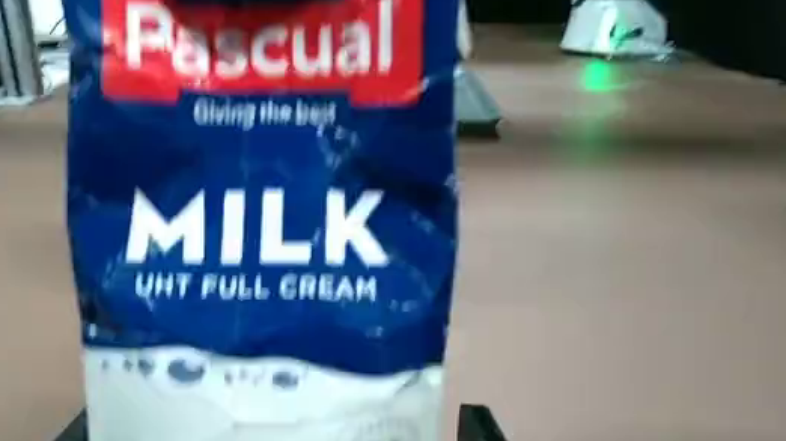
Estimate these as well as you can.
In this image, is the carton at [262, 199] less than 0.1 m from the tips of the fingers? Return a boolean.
true

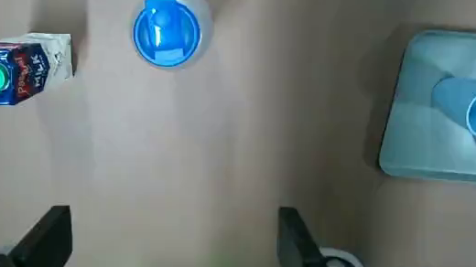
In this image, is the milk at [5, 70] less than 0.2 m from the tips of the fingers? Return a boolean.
false

